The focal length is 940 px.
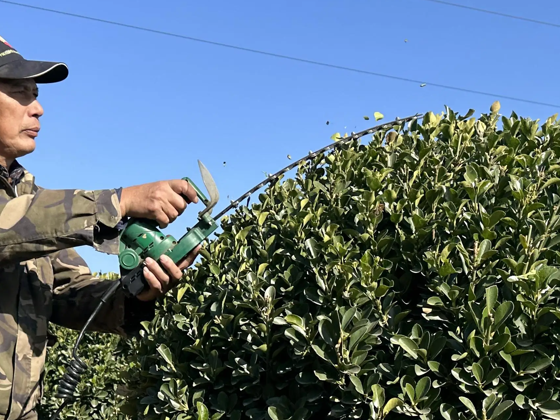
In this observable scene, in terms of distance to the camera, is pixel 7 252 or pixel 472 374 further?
pixel 7 252

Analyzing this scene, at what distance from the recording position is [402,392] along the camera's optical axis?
110 inches

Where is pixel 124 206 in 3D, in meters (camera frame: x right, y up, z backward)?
(-0.60, 0.01, -3.65)

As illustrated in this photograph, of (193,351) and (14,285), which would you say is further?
(14,285)

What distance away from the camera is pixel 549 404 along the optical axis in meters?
2.69

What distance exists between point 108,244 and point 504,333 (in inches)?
63.9

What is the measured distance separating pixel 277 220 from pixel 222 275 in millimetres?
275

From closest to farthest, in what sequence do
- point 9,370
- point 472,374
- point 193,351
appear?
point 472,374 → point 193,351 → point 9,370

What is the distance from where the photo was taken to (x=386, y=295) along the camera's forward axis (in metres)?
2.98

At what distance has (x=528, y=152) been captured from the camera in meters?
3.36

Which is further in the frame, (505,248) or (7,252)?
(7,252)

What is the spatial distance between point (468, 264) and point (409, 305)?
0.77 ft

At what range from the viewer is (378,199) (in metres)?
3.19

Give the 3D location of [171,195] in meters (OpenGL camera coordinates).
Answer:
(-0.42, 0.05, -3.64)

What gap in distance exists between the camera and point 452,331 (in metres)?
2.82

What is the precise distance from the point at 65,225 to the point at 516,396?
1770mm

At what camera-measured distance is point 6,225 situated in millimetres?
3510

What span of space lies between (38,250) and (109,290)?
1.63 feet

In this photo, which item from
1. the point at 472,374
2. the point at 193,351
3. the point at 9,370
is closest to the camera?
the point at 472,374

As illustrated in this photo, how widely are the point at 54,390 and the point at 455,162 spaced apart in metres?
4.10

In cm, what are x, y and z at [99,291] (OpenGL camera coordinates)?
(-79, -36, -410)

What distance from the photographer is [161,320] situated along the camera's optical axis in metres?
3.46

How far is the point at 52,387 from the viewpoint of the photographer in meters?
6.51
